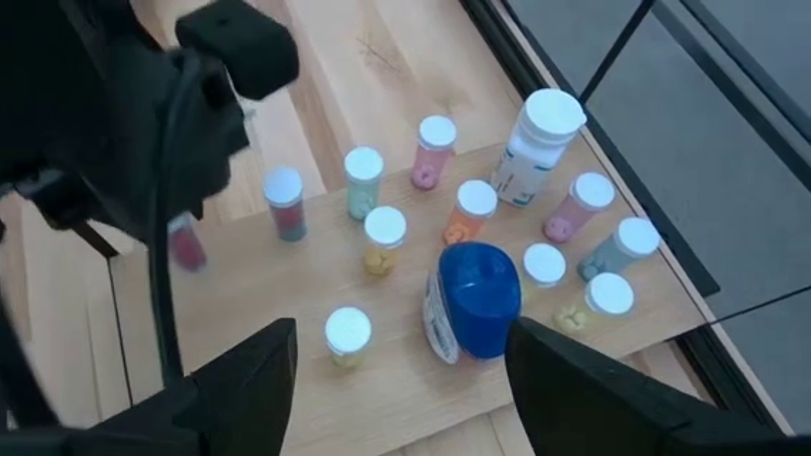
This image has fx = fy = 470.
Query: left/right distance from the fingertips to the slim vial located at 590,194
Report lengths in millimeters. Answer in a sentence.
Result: The lateral move that lines the hand up with the slim vial located at 590,194 is 143 mm to the right.
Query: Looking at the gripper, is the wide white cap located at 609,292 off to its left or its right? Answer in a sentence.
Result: To center on the wide white cap located at 609,292, the arm must translate right.
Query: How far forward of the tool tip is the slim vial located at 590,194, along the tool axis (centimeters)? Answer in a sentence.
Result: Depth-wise, along the approach, the slim vial located at 590,194 lies in front of the fingers by 21.0 cm.
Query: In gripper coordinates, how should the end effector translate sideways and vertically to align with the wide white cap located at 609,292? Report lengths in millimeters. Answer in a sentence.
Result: The sideways and vertical offset from the gripper's axis to the wide white cap located at 609,292 is 140 mm to the right and 63 mm down.
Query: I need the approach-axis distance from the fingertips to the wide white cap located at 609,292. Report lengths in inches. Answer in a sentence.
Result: To be level with the wide white cap located at 609,292, the gripper must still advance 6.3 in.
